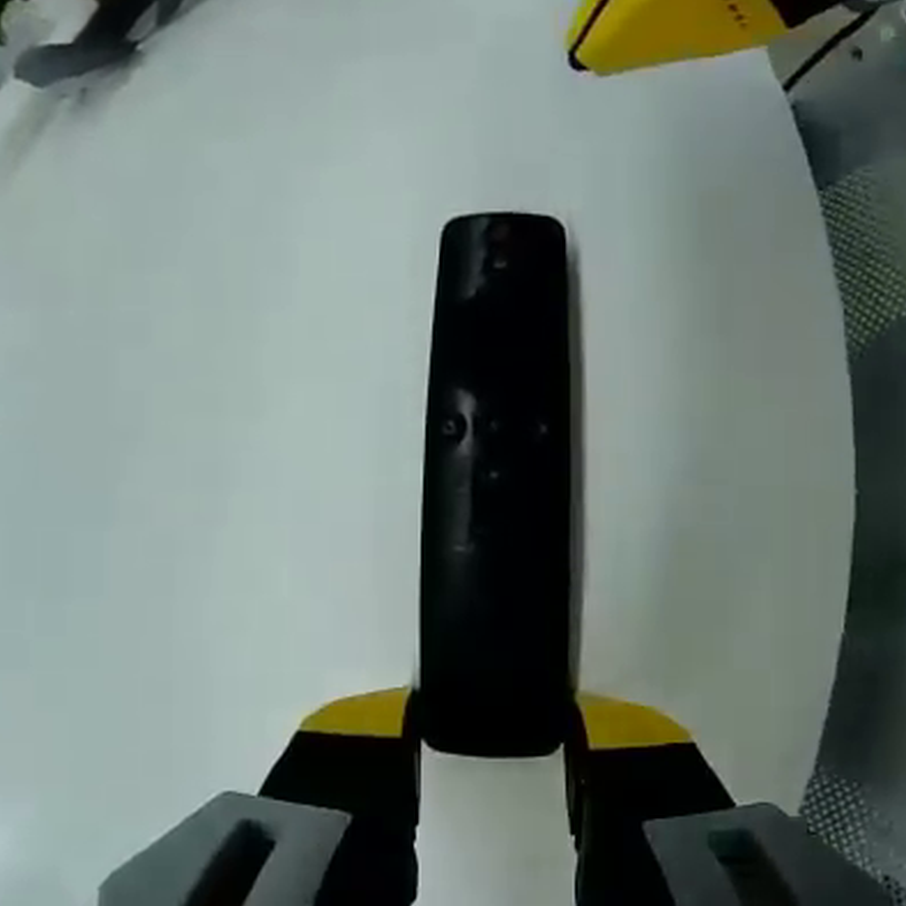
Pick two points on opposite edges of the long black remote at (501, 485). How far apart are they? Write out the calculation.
True size: about 3.4 cm
Edges: (424, 485), (569, 485)
Size in the image = 569 - 424 = 145 px
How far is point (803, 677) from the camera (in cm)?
11.7
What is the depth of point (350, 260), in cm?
14.7
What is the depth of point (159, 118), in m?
0.17
